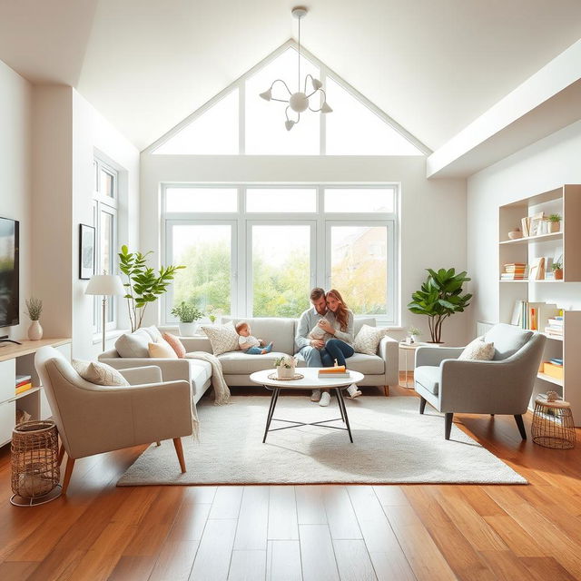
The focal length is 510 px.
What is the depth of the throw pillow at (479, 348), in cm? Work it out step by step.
Edge pixels: (460, 355), (494, 354)
Real span ≈ 26.1 cm
Span in the image = √((494 - 460)² + (355 - 354)²) = 34 px
Depth = focal length × real span / span in the image = 510 × 26.1 / 34 = 391.5 cm
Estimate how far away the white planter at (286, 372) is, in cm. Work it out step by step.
Edge pixels: (276, 372), (295, 372)
Real span ≈ 14.2 cm
Span in the image = 295 - 276 = 19 px
Depth = focal length × real span / span in the image = 510 × 14.2 / 19 = 381.2 cm
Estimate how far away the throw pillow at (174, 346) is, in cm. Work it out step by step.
Edge pixels: (164, 332), (184, 357)
Real span ≈ 30.7 cm
Span in the image = √((184 - 164)² + (357 - 332)²) = 32 px
Depth = focal length × real span / span in the image = 510 × 30.7 / 32 = 489.3 cm
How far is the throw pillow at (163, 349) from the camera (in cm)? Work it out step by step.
Edge pixels: (148, 352), (176, 353)
Real span ≈ 23.4 cm
Span in the image = √((176 - 148)² + (353 - 352)²) = 28 px
Depth = focal length × real span / span in the image = 510 × 23.4 / 28 = 426.2 cm
